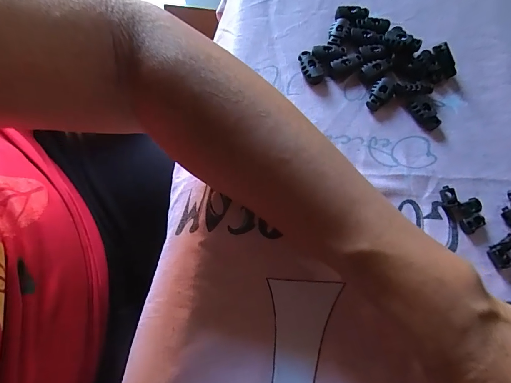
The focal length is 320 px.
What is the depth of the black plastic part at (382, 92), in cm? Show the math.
Edges: (366, 105), (395, 80)
Real span: about 3.0 cm
Apparent span = sqrt((395 - 366)^2 + (105 - 80)^2) = 38 px
Distance = focal length * real span / apparent span = 320 * 3.0 / 38 = 25.3 cm
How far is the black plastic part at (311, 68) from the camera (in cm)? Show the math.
Edges: (303, 51), (318, 83)
Real span: about 2.9 cm
Apparent span = sqrt((318 - 303)^2 + (83 - 51)^2) = 35 px
Distance = focal length * real span / apparent span = 320 * 2.9 / 35 = 26.5 cm
